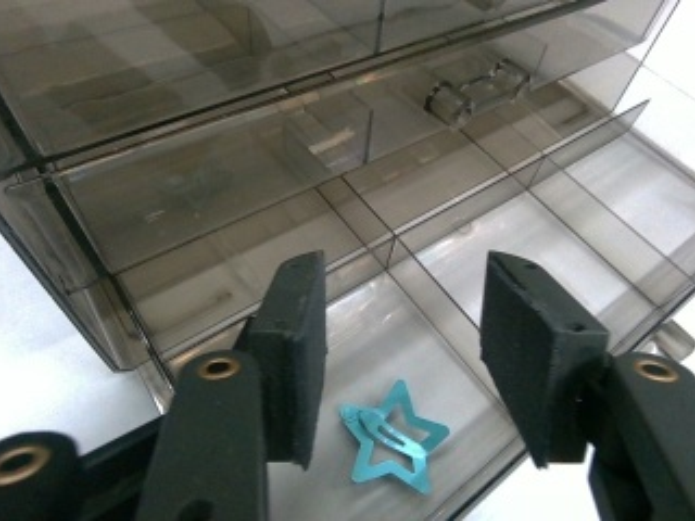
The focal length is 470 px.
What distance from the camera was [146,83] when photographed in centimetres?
8.2

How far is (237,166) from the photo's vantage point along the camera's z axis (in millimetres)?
105

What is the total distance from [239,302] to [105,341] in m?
0.038

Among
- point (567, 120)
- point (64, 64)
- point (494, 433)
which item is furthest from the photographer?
point (567, 120)

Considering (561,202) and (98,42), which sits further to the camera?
(561,202)

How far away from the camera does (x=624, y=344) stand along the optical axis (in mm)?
145

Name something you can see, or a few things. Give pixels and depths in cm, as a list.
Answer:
- drawer [576,218]: 17.7 cm
- star clip [394,443]: 12.1 cm

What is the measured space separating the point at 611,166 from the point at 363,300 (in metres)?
0.130

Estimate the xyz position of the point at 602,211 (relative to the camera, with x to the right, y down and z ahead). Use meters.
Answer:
(0.100, -0.019, 0.181)

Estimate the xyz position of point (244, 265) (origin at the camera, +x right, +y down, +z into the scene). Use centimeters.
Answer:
(-3.3, 0.2, 15.1)

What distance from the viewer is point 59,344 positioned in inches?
5.16

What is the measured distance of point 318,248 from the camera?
157mm

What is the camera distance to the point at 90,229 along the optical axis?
9.2cm

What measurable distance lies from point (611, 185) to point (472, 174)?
6.0 cm

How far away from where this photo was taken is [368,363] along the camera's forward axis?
5.32 inches

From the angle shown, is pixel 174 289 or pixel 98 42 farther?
pixel 174 289

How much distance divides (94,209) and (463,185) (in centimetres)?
13.1

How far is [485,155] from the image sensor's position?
19.2cm
